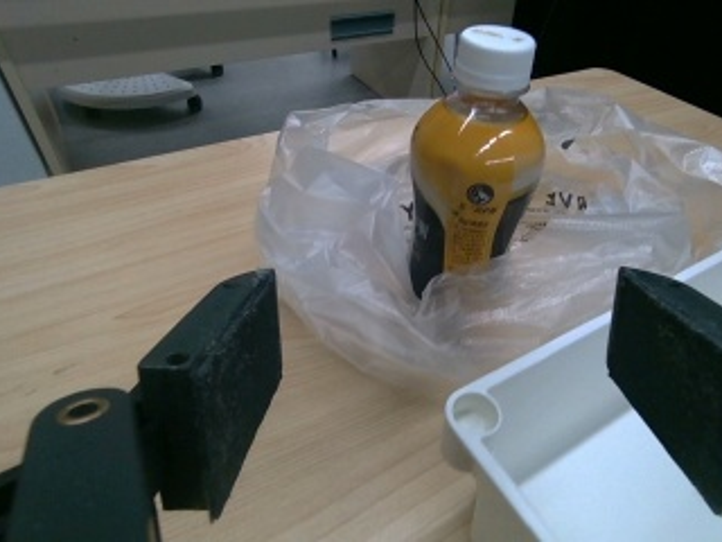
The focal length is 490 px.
Q: What's the z-distance of the bottle near (479, 159) from the camera?
A: 0.193 m
Q: Is the surface at (608, 217) nearer the camera than the open plastic bag near (368, 247) is?
A: yes
Q: Looking at this photo, is the surface at (429, 190) or the surface at (19, 44) farther from where the picture was taken?
A: the surface at (19, 44)
Q: Give me the depth of the surface at (46, 211).
A: 0.374 m
Q: What distance is there between the bottle near (479, 159) and the open plastic bag near (368, 247)?
A: 0.071 m
